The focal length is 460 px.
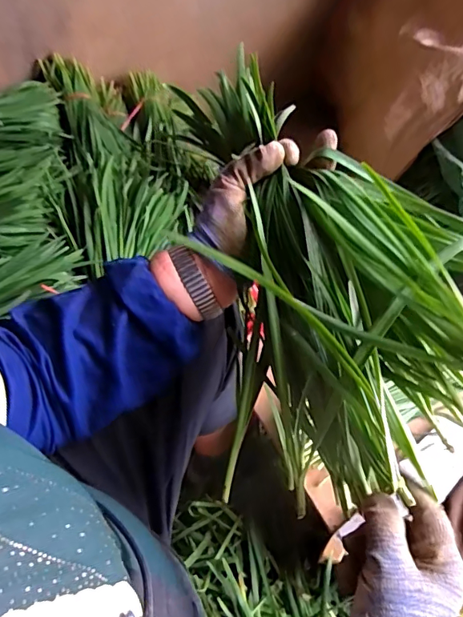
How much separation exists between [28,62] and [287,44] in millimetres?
671

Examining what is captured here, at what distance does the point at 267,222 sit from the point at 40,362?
0.735 feet

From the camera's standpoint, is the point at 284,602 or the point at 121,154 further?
the point at 121,154

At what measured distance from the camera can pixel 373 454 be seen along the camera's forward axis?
0.325 m

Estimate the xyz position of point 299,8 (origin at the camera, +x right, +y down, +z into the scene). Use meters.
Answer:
(0.188, -0.770, 1.315)

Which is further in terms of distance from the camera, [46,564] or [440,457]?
[440,457]

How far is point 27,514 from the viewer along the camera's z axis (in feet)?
0.817

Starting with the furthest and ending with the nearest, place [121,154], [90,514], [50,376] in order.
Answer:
[121,154]
[50,376]
[90,514]

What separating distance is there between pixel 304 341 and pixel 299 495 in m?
0.128

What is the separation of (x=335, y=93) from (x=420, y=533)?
1263mm

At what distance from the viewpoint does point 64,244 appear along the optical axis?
2.770 ft

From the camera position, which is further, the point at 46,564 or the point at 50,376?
the point at 50,376

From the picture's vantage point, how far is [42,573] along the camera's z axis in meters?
0.233

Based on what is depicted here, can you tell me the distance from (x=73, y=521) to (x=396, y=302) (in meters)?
0.264

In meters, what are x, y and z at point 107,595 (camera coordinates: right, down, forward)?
(-0.073, 0.172, 0.254)

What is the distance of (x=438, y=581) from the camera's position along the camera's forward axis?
0.878 feet

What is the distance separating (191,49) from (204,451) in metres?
1.021

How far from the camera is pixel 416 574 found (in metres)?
0.270

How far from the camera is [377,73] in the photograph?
3.997 feet

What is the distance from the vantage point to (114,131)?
3.577 ft

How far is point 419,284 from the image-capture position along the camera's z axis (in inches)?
13.19

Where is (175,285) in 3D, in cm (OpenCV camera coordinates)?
(-4.8, -1.6, 41.5)

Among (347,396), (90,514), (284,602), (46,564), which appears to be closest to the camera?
(46,564)
